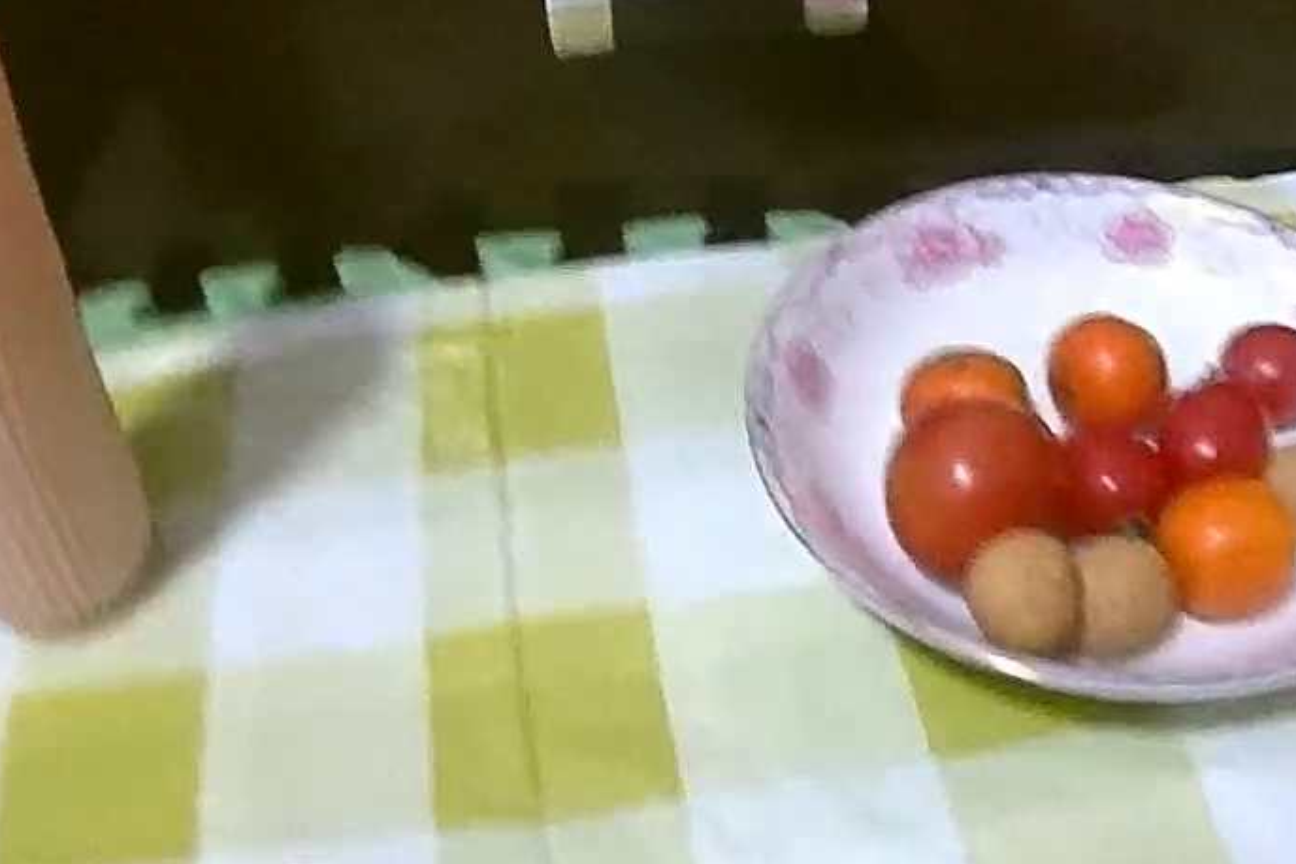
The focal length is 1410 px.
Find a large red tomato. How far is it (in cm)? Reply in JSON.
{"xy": [976, 469], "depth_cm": 30.9}
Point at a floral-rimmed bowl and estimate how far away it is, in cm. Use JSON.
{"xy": [997, 266], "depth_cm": 39.6}
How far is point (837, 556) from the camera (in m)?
0.311
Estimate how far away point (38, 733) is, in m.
0.307
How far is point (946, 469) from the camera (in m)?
0.310
